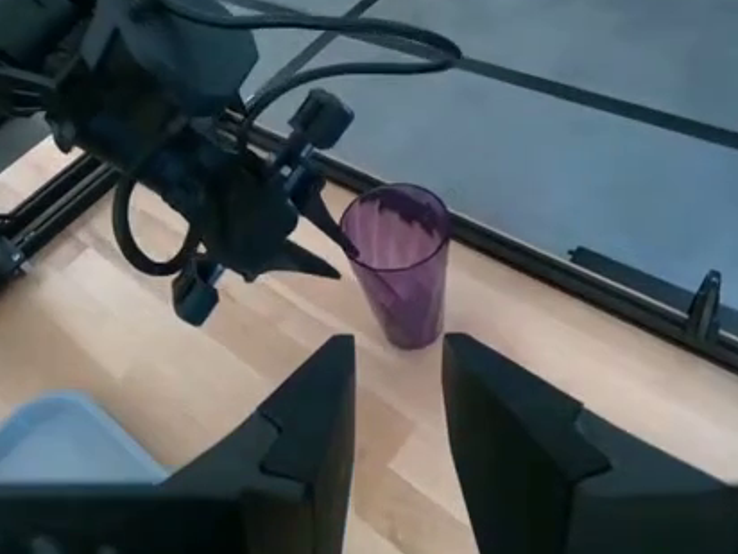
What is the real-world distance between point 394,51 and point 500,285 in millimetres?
1947

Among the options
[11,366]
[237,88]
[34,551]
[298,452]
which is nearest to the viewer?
[34,551]

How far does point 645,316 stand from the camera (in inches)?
21.75

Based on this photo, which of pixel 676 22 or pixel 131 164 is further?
pixel 676 22

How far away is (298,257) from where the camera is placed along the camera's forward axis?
1.410 feet

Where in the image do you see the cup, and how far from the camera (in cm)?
[403, 273], 45.2 cm

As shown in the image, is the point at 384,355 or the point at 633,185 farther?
the point at 633,185

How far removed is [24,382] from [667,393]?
0.663m

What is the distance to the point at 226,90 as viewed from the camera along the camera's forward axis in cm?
30.4

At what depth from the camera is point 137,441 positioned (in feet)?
1.876

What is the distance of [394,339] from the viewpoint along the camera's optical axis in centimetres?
57.6

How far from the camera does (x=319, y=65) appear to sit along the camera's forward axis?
2.323 metres

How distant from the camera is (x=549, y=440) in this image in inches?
2.71

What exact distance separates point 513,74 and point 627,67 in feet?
1.291

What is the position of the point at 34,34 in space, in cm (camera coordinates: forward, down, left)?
(31.0, -13.4, 18.6)

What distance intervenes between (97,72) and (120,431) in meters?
0.383

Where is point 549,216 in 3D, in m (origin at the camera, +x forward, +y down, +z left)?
(1.717, -0.181, -0.532)

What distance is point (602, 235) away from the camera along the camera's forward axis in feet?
5.421
